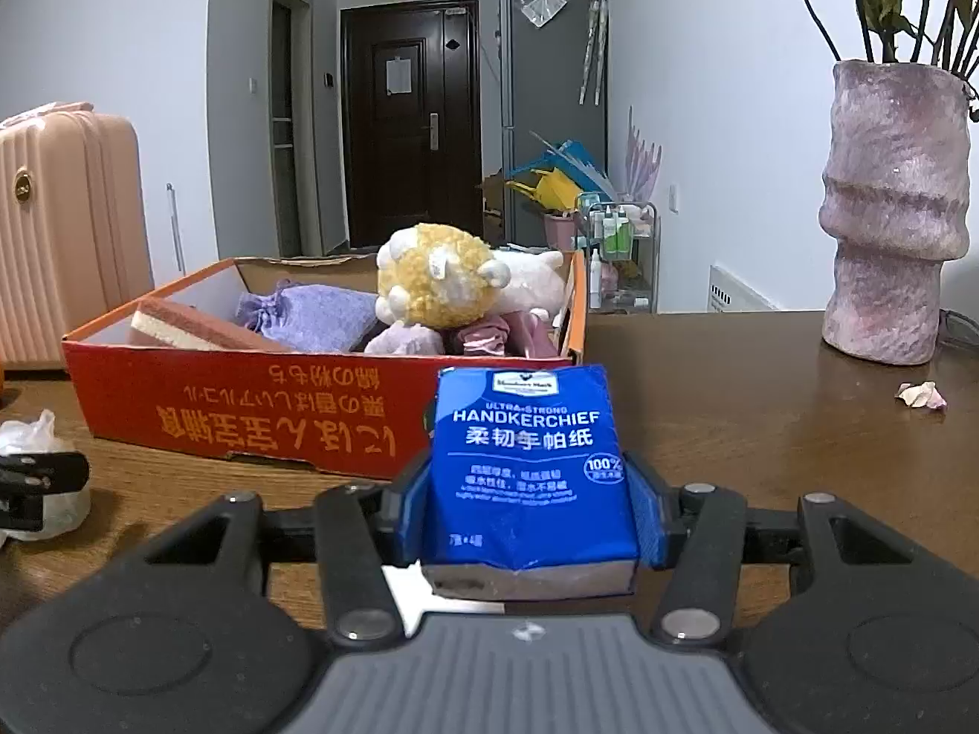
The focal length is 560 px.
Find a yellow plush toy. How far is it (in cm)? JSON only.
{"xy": [440, 276], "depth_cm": 26.0}
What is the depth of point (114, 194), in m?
0.397
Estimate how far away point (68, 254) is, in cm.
34.2
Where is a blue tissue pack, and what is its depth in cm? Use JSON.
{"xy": [527, 511], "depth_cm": 11.9}
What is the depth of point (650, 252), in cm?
192.5
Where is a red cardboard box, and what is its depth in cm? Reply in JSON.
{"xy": [337, 411], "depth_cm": 25.3}
